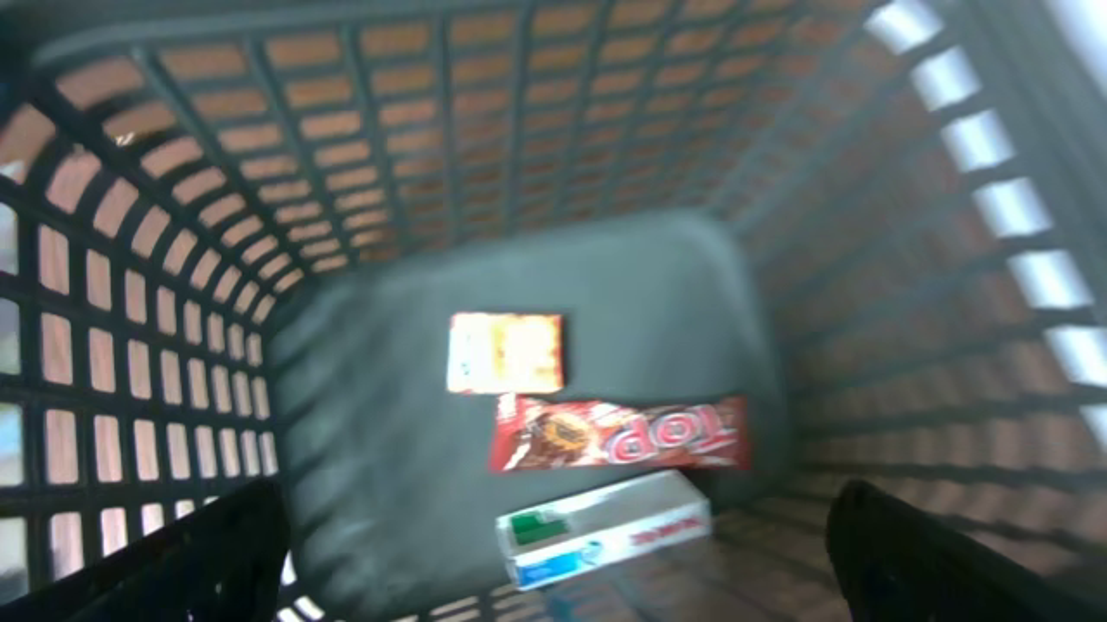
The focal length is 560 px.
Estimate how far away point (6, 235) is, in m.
0.186
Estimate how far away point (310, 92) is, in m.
0.240
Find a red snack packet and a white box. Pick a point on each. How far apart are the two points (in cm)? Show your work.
Red snack packet: at (566, 434), depth ~ 38.1 cm
White box: at (644, 515), depth ~ 34.3 cm
Offset across the image ~ 6.3 cm
Depth offset = 38.1 - 34.3 = 3.8 cm
Straight-line distance = sqrt(offset across the image**2 + depth offset**2) = sqrt(6.3**2 + 3.8**2) = 7.4 cm
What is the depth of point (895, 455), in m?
0.327
